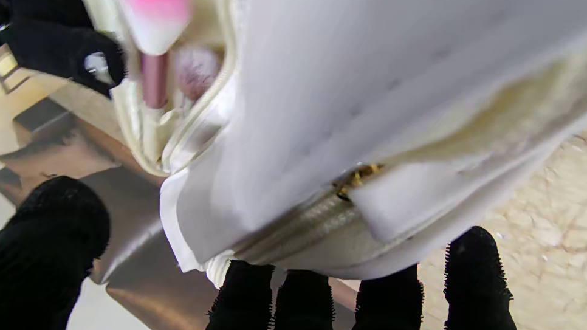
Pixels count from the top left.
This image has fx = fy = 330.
Which of these two is further from the camera: the point at (166, 316), the point at (538, 300)?
Answer: the point at (166, 316)
Camera-to-point at (555, 273) range?
Answer: 22.9 cm
is the point at (166, 316) more distant from the lens than the point at (555, 183)
Yes or no?
Answer: yes
So is the point at (90, 139) further from the camera than 30 cm, would you say? Yes or no?
Answer: yes
Range to the point at (98, 284)?
Answer: 49.0 cm
The point at (166, 316) to the point at (538, 300), how far?
Answer: 44.1 cm
